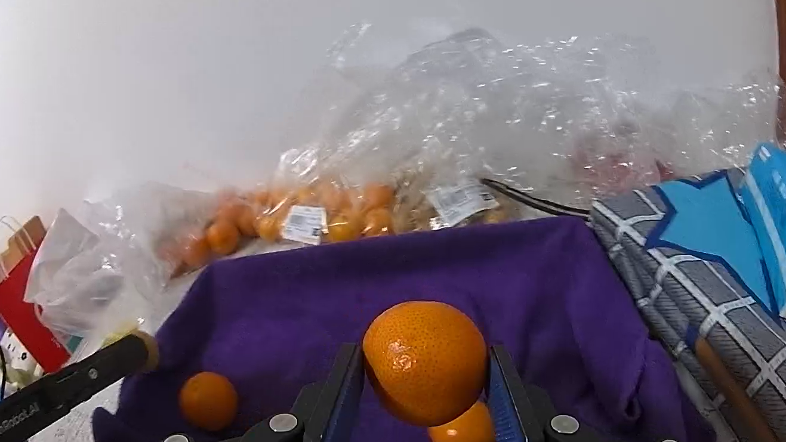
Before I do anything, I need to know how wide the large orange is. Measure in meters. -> 0.038 meters
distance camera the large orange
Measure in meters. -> 0.103 meters
